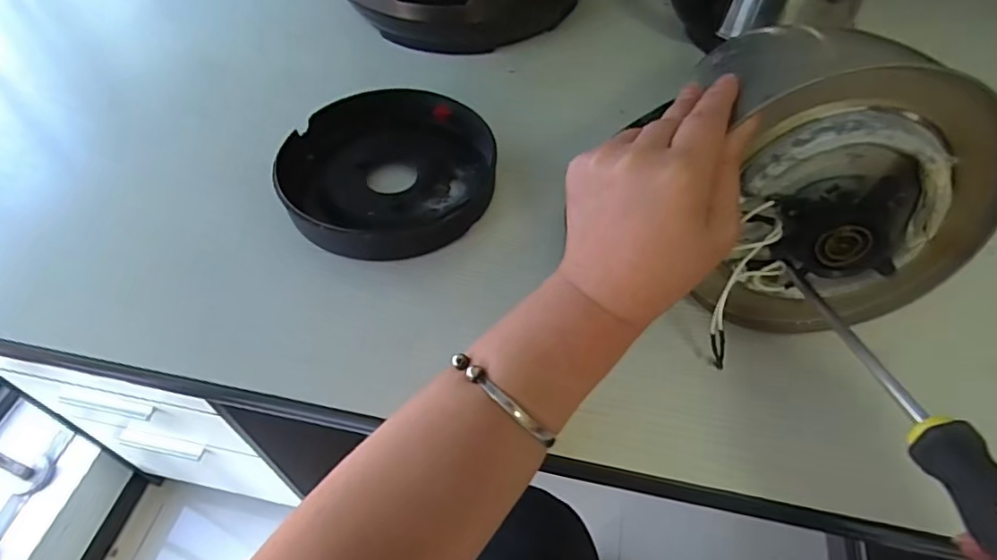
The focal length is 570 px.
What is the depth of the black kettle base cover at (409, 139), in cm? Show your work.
Endpoints: (272, 174), (496, 174)
True size ≈ 16.2 cm
Size in the image = 496 - 272 = 224 px
Distance from the camera = focal length · true size / size in the image = 570 · 16.2 / 224 = 41.2 cm
